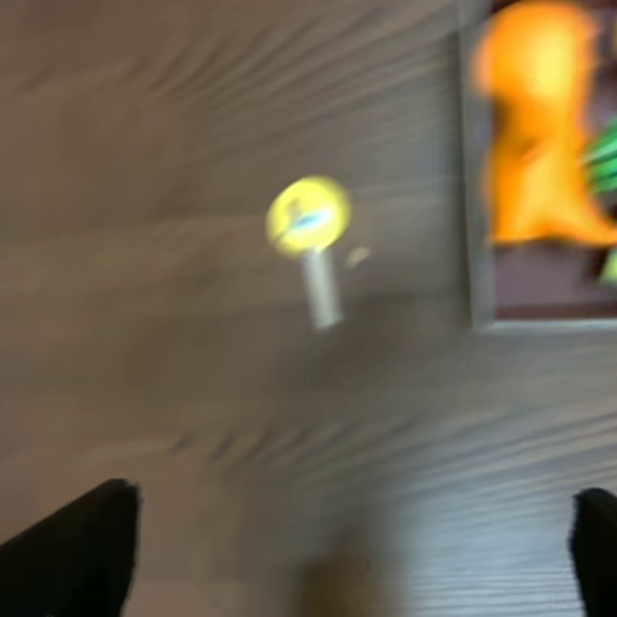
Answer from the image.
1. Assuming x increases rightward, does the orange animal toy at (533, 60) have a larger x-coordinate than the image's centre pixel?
yes
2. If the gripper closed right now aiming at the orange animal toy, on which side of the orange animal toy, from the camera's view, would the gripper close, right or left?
left
